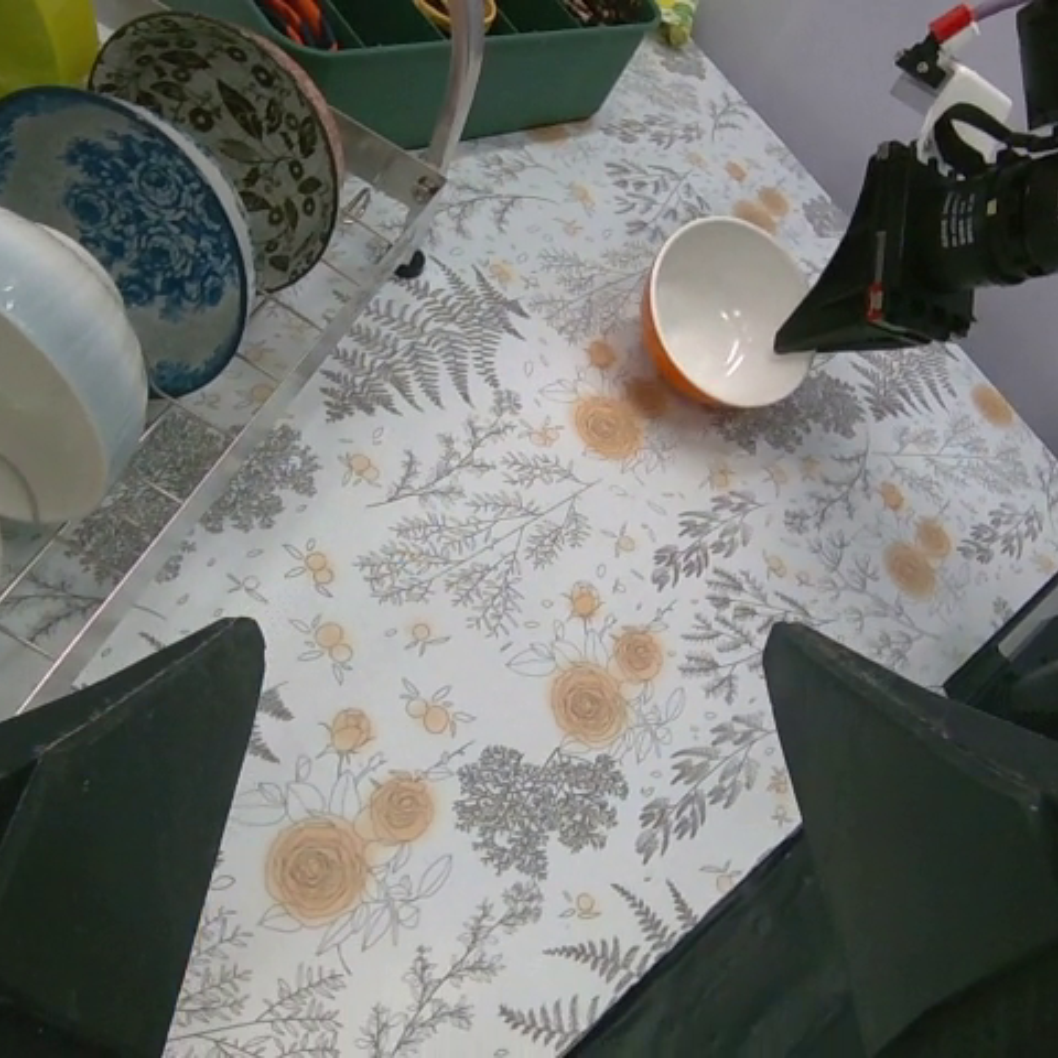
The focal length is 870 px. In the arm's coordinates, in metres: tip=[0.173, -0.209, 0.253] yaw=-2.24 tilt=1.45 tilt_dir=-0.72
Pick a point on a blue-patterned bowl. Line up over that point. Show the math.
Blue-patterned bowl: pixel (76, 159)
Spot straight below the gripper: (279, 882)
Gap right in the picture ≈ -0.131 m
Gap up in the picture ≈ 0.223 m
Picture right, in the arm's axes = (cos(yaw), sin(yaw)) = (cos(-2.24), sin(-2.24)) = (-0.620, -0.784)
Picture up, in the arm's axes = (-sin(yaw), cos(yaw)) = (0.784, -0.620)
Move = gap right × picture right + gap up × picture up = -0.131 × (-0.620, -0.784) + 0.223 × (0.784, -0.620) = (0.256, -0.036) m
Target = tip + move = (0.173, -0.209) + (0.256, -0.036) = (0.429, -0.245) m
Length of the move = √(0.256² + (-0.036)²) = 0.259 m
Lined up before the move (within 0.02 m)? 0.259 ≥ 0.02, so no
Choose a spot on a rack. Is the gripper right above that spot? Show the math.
Rack: pixel (76, 578)
Spot straight below the gripper: (279, 882)
Gap right in the picture ≈ -0.102 m
Gap up in the picture ≈ 0.111 m
Picture right, in the arm's axes = (cos(yaw), sin(yaw)) = (cos(-2.24), sin(-2.24)) = (-0.620, -0.784)
Picture up, in the arm's axes = (-sin(yaw), cos(yaw)) = (0.784, -0.620)
Move = gap right × picture right + gap up × picture up = -0.102 × (-0.620, -0.784) + 0.111 × (0.784, -0.620) = (0.150, 0.011) m
Target = tip + move = (0.173, -0.209) + (0.150, 0.011) = (0.323, -0.198) m
Length of the move = √(0.150² + 0.011²) = 0.150 m
Lined up (within 0.02 m)? 0.150 ≥ 0.02, so no
